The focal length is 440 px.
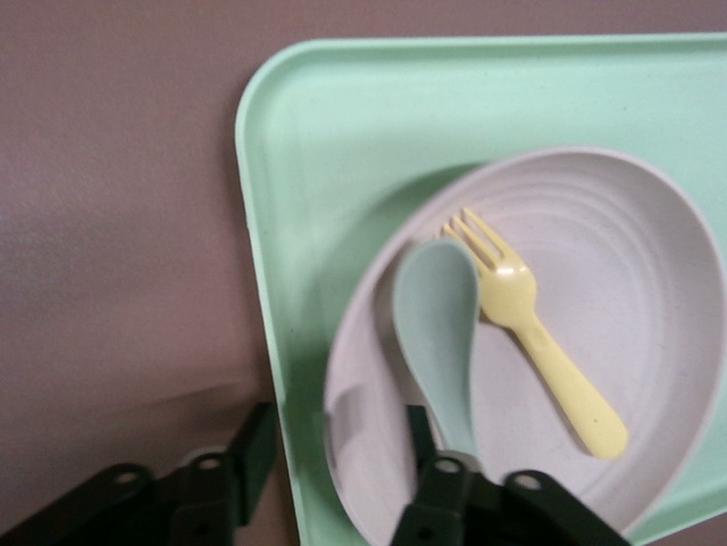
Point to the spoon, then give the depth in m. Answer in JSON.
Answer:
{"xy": [437, 330], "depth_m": 0.159}

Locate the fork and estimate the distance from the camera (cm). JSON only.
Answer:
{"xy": [545, 342], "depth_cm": 19.5}

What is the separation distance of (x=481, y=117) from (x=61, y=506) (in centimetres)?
18.7

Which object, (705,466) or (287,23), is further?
(705,466)

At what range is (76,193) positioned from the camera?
15.0 cm

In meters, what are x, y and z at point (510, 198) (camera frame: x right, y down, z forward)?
(0.057, -0.032, 0.176)

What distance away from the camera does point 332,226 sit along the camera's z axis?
6.71 inches

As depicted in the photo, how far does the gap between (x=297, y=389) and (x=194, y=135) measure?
104 mm

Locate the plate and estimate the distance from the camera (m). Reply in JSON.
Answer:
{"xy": [636, 286], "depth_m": 0.211}

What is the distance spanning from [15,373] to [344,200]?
133mm

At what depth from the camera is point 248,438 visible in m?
0.133

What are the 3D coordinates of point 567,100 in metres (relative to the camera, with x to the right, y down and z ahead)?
(0.090, -0.079, 0.195)

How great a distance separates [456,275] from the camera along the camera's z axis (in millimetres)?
157

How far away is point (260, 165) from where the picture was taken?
0.157 metres

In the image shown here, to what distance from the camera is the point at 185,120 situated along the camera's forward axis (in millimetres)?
156

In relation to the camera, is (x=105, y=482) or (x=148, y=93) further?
(x=148, y=93)

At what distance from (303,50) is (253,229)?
63mm

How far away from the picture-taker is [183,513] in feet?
0.293

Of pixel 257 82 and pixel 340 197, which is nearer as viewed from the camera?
pixel 257 82

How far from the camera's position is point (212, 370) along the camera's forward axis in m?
0.173
